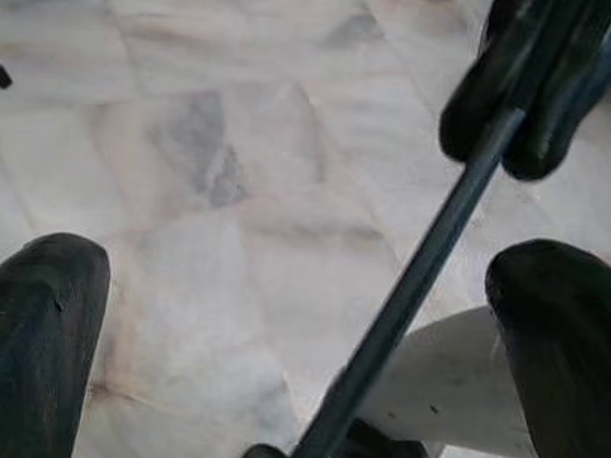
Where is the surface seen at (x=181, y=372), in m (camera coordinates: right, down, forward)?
(-0.173, 0.201, 0.848)

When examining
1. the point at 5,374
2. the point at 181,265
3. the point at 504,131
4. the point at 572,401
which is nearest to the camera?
the point at 5,374

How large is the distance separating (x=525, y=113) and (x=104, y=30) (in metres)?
1.106

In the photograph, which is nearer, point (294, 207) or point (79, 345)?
point (79, 345)

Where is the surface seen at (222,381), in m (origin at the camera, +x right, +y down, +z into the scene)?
(-0.118, 0.216, 0.862)

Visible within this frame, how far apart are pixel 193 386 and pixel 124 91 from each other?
534 millimetres

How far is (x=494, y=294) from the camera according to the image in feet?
0.349

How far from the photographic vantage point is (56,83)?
1.017 metres

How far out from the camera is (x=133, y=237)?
92.5 cm

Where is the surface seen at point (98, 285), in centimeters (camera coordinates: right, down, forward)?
(-3.3, 0.9, 9.6)

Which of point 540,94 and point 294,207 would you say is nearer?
point 540,94

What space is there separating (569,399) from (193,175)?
3.179 ft

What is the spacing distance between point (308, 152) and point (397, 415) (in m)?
0.787

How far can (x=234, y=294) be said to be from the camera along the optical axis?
0.937 m

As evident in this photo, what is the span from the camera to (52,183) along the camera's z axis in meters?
0.923

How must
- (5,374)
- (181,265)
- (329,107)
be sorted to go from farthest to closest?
(329,107), (181,265), (5,374)

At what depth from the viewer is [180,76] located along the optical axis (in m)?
1.118

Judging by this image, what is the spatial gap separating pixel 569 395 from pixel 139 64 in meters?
1.119

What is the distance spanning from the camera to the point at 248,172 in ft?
3.481

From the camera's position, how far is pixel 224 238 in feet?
3.212

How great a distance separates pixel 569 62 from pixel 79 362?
0.131 metres

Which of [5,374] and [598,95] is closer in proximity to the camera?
[5,374]

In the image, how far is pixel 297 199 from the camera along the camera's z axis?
1069 millimetres
